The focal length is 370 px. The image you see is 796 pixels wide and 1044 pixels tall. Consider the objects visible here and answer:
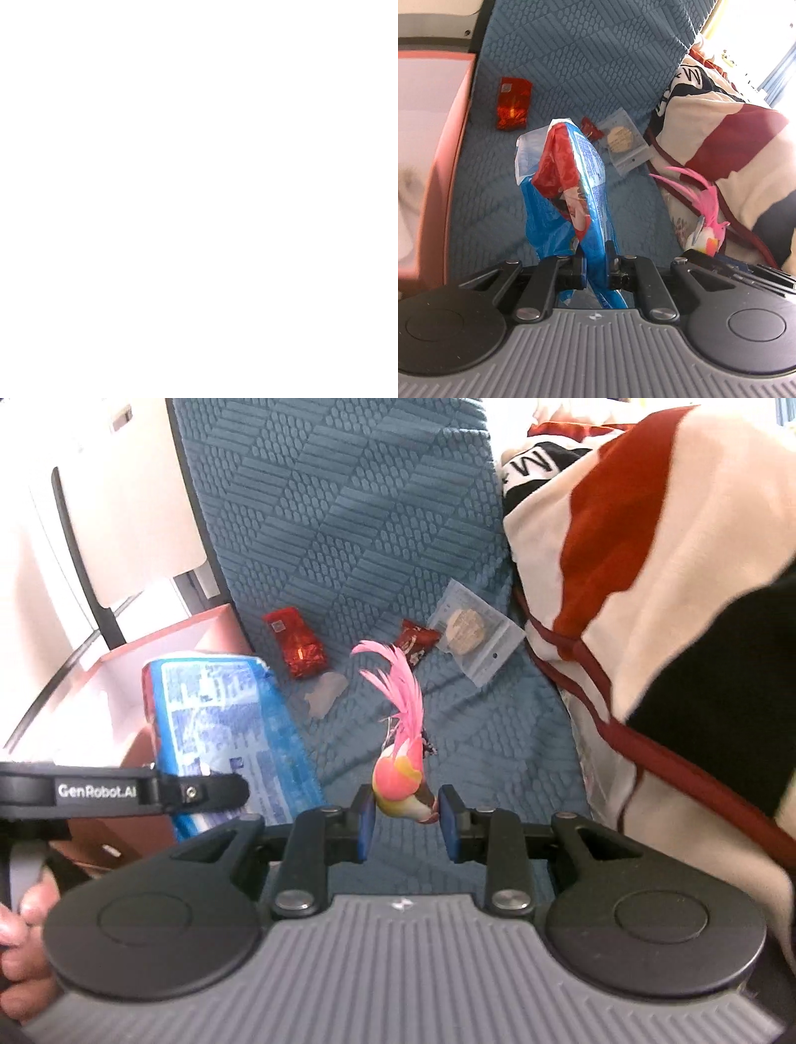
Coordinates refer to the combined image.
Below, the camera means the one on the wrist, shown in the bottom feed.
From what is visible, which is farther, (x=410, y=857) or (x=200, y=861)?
(x=410, y=857)

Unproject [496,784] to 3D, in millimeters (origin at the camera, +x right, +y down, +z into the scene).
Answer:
(77, 65, 293)

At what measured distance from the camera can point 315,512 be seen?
362mm

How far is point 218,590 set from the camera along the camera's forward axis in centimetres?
45.1

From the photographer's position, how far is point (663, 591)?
13.7 cm

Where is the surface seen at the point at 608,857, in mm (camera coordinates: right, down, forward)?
(48, 35, 71)

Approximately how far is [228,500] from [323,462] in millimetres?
126

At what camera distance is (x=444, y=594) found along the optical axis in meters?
0.419

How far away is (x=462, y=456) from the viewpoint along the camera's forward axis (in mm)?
320

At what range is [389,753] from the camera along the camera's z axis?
0.141 metres

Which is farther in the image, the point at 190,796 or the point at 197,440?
the point at 197,440

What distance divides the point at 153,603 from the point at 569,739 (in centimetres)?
101.9

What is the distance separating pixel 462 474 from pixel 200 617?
1.262 ft

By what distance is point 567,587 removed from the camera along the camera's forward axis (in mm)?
254

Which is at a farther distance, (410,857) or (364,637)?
(364,637)

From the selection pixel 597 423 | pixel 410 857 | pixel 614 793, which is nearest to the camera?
pixel 614 793

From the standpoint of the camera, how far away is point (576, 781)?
27.3 centimetres

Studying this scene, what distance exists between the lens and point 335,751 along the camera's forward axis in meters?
0.360

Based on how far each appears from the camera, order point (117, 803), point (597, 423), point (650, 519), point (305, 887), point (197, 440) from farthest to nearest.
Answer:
point (597, 423) → point (197, 440) → point (650, 519) → point (117, 803) → point (305, 887)

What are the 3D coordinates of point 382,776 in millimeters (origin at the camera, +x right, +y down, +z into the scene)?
(-9, 26, 135)

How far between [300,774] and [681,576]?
0.796ft

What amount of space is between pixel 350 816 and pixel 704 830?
0.466 feet

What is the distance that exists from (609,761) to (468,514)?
29.1 centimetres
